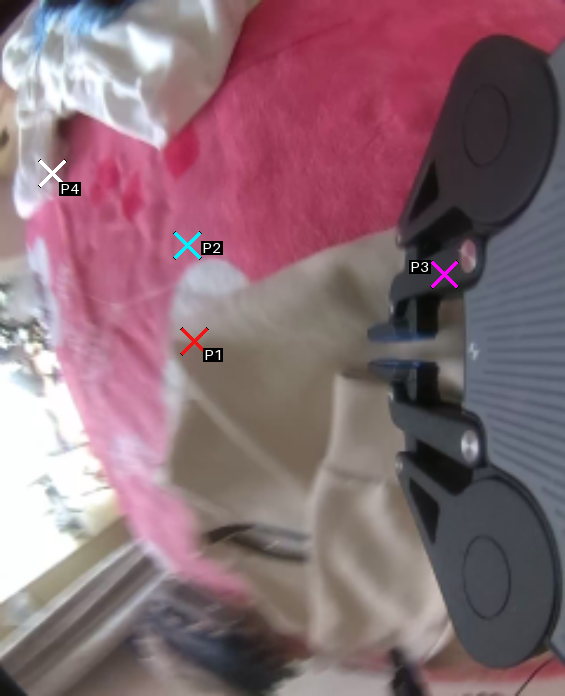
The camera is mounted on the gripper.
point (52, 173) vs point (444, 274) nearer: point (444, 274)
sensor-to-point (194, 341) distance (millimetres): 211
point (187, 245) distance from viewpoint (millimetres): 245
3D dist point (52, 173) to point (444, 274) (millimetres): 467
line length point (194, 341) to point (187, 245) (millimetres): 88
